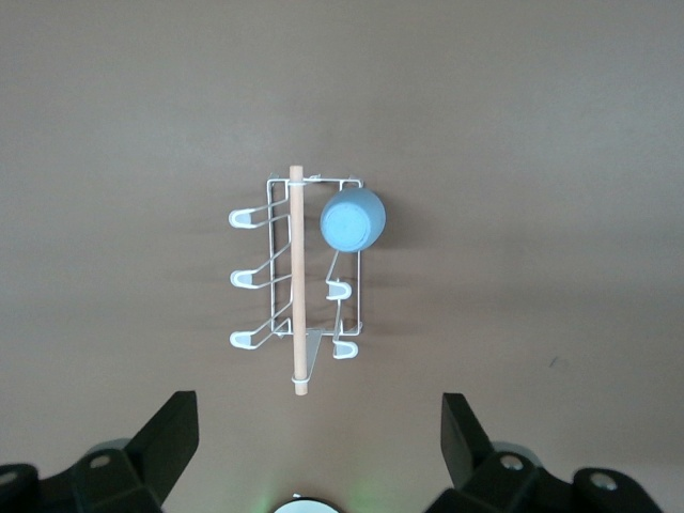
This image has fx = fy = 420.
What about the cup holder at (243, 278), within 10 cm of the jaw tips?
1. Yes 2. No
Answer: 2. No
